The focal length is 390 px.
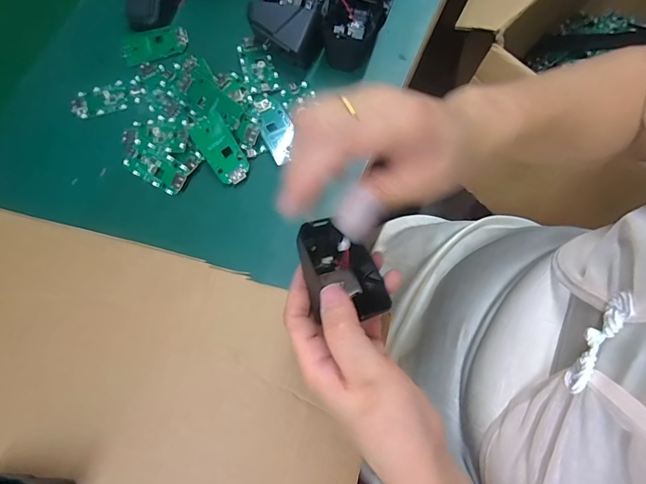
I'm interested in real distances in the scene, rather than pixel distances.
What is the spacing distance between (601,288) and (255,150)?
11.04 inches

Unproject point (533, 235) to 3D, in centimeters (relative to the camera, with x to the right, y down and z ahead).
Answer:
(21.5, -0.6, 39.8)

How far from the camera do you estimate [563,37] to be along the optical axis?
0.66 m

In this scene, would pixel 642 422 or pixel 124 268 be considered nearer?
pixel 642 422

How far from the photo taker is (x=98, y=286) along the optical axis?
32.7 cm

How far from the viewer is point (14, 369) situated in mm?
314

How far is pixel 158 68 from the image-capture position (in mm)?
379

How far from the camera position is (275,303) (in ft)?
1.03

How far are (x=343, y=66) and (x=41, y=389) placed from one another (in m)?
0.38

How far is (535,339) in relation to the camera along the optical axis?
0.945 ft

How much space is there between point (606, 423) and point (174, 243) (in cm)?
31.7

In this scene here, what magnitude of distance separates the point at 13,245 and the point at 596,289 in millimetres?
450

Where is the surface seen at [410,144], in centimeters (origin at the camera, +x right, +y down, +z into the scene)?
(4.2, -4.7, 18.9)

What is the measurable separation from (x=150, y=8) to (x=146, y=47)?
1.43 inches

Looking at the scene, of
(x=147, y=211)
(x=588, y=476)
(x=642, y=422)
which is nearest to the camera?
(x=642, y=422)

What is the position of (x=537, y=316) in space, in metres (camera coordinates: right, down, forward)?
(0.163, 0.057, 0.297)

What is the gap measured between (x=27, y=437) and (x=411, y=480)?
288 mm

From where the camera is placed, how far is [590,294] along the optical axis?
0.25 m

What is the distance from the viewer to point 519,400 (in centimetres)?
27.1

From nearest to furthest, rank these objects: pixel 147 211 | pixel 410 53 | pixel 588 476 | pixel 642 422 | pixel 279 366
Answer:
pixel 642 422, pixel 588 476, pixel 279 366, pixel 147 211, pixel 410 53

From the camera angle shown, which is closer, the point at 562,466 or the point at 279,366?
the point at 562,466

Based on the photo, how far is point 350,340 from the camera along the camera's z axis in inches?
7.91

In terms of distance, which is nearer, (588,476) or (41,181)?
(588,476)
